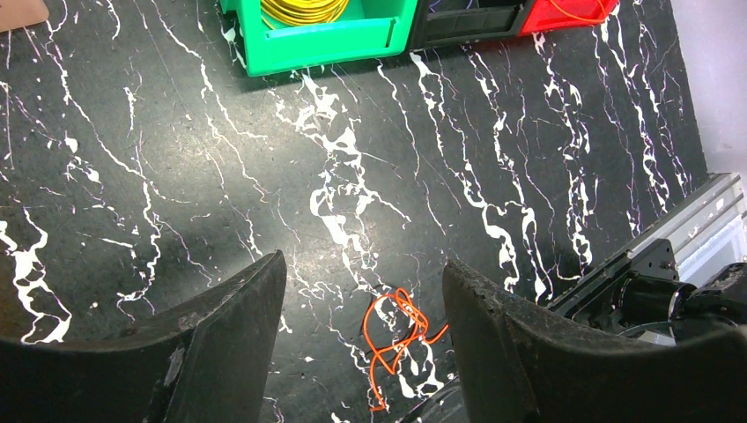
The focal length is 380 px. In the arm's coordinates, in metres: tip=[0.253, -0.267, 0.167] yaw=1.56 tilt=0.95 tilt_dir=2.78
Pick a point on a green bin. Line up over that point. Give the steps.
Green bin: pixel (369, 33)
Where the gripper would land: (276, 236)
Gap right in the image ≈ 0.055 m
Gap up in the image ≈ 0.145 m
Image right, in the arm's axes = (cos(yaw), sin(yaw)) = (cos(1.56), sin(1.56)) = (0.011, 1.000)
Image up, in the arm's axes = (-sin(yaw), cos(yaw)) = (-1.000, 0.011)
Move = gap right × image right + gap up × image up = 0.055 × (0.011, 1.000) + 0.145 × (-1.000, 0.011) = (-0.144, 0.057) m
New position = tip + move = (0.253, -0.267) + (-0.144, 0.057) = (0.109, -0.210) m
Distance to move = √((-0.144)² + 0.057²) = 0.155 m
Lined up to begin with (within 0.02 m)? 0.155 ≥ 0.02, so no
